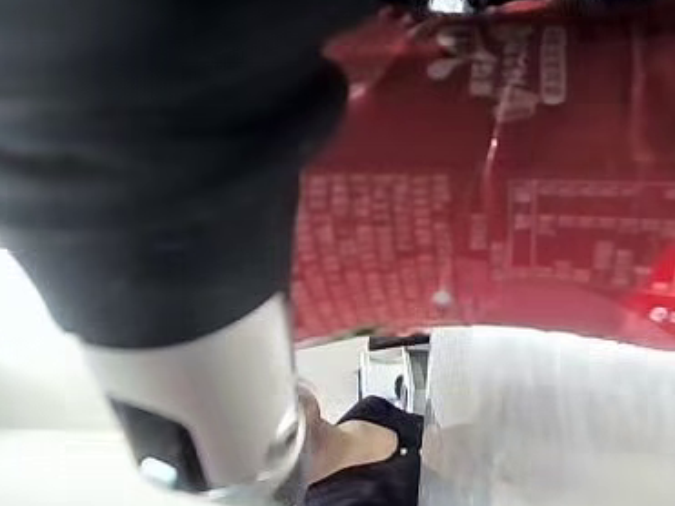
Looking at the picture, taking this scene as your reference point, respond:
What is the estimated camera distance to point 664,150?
78mm

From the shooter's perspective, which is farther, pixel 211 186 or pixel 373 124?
pixel 373 124

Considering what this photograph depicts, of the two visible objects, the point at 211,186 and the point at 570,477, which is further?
the point at 570,477

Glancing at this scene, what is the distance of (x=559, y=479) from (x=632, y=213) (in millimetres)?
172

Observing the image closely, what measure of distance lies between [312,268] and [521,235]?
36 millimetres

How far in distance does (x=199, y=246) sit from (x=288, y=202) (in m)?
0.012

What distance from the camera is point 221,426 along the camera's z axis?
0.286ft

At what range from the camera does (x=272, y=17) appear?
0.051 metres

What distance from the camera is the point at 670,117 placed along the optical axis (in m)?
0.078

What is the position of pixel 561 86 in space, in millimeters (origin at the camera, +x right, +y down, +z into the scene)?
(36, -27, 83)

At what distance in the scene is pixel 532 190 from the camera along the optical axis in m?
0.084

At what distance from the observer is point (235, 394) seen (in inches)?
3.30

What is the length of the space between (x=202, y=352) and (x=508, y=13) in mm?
74

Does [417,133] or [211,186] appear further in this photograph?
[417,133]

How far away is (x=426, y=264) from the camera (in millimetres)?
93

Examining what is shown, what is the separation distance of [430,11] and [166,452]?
3.38 inches

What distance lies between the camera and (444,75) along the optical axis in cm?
8.8

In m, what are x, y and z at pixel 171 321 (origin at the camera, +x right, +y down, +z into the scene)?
(-0.021, 0.008, 0.073)

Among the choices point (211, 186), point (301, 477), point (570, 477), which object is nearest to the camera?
point (211, 186)

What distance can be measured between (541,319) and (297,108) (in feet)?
0.195

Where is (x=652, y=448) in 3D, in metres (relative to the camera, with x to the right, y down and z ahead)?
(0.088, 0.055, 0.150)

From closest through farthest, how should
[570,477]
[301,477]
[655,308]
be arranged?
[655,308], [301,477], [570,477]

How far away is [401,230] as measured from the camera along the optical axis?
0.298ft
